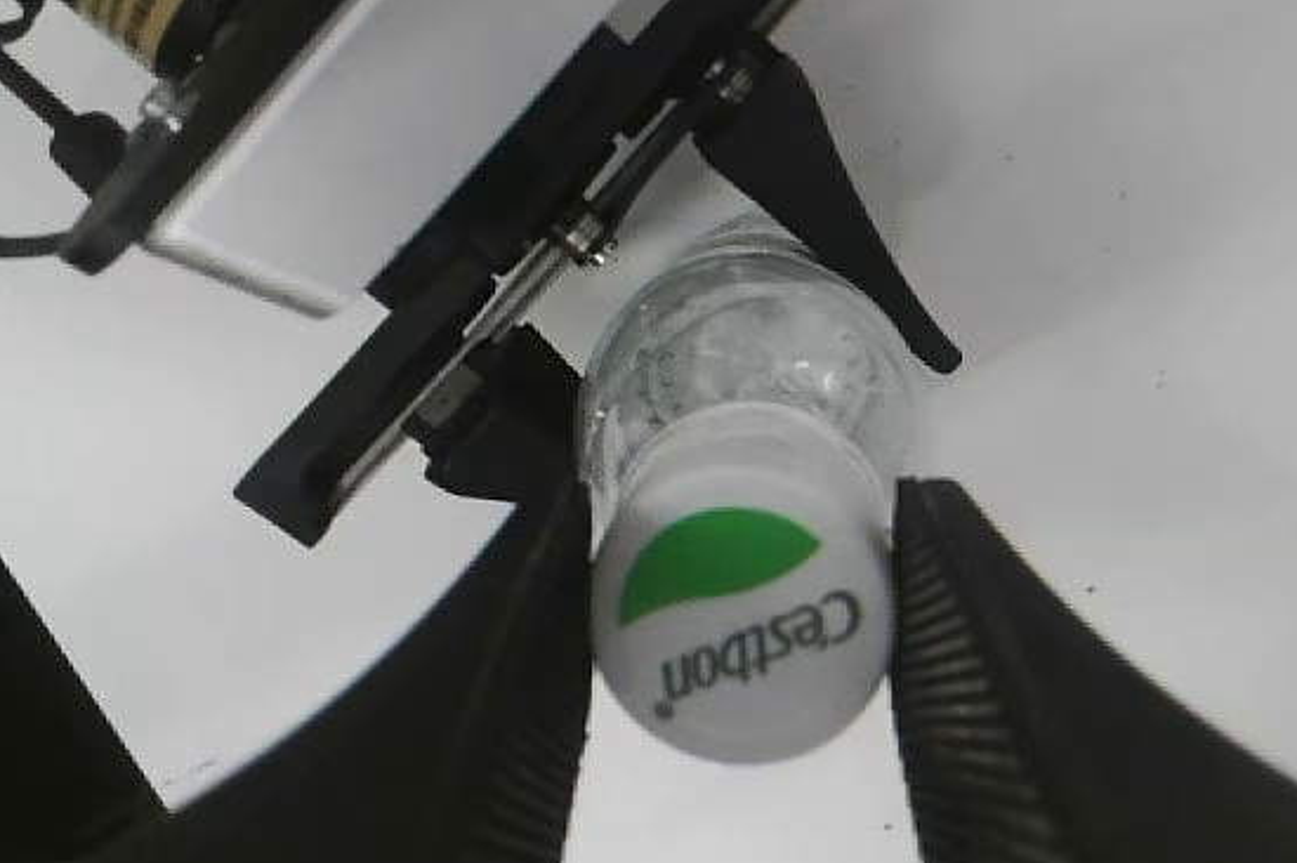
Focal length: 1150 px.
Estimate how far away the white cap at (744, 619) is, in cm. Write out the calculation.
Real size ≈ 3.3 cm
Endpoints: (744, 404), (744, 760)
Apparent size = 760 − 404 = 356 px
Depth = focal length × real size / apparent size = 1150 × 3.3 / 356 = 10.7 cm
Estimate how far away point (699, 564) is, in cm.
10.3
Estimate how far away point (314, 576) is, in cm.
29.2
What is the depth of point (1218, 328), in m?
0.277
